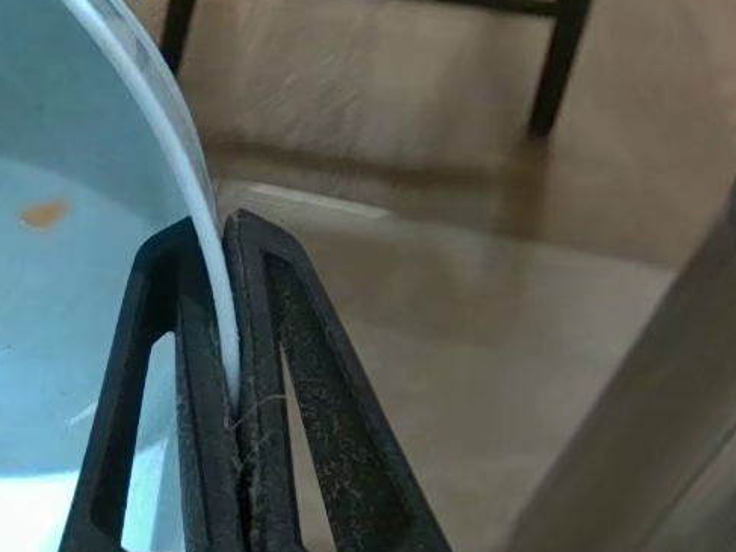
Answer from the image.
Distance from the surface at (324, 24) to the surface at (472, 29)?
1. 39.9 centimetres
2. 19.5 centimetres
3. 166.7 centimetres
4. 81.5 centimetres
2
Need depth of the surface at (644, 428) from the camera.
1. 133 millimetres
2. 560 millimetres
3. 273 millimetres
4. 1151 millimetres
2
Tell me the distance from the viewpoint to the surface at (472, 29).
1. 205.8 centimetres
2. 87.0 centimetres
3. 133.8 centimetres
3
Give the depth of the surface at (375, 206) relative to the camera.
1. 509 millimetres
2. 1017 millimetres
2
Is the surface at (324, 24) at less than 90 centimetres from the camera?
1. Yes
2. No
2
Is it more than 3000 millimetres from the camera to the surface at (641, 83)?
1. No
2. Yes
1
